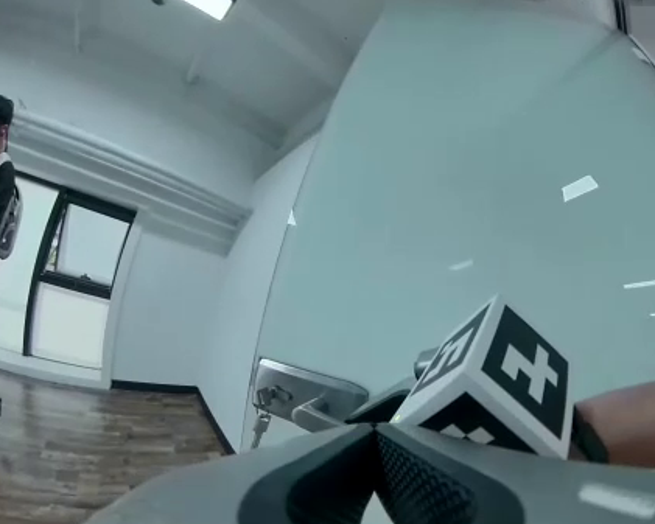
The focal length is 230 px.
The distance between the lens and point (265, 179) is 232.8 cm.
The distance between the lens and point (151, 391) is 190.2 cm.
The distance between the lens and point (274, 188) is 200.5 cm.
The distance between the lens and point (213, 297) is 245.0 cm.
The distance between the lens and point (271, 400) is 28.4 cm.
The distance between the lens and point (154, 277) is 212.1 cm.
